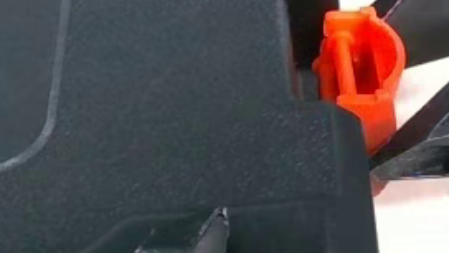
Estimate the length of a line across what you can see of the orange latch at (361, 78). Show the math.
Physical span ~ 1.8 cm
Endpoints: (316, 71), (398, 84)
Span in the image = sqrt((398 - 316)**2 + (84 - 71)**2) = 83 px
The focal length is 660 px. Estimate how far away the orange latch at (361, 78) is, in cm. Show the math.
Distance from the camera = focal length * physical span / span in the image = 660 * 1.8 / 83 = 14.3 cm
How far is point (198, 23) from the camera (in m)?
0.129
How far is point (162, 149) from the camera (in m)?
0.116
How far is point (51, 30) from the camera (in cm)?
12.9
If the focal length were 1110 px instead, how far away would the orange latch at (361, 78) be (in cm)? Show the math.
Distance from the camera = focal length * physical span / span in the image = 1110 * 1.8 / 83 = 24.1 cm
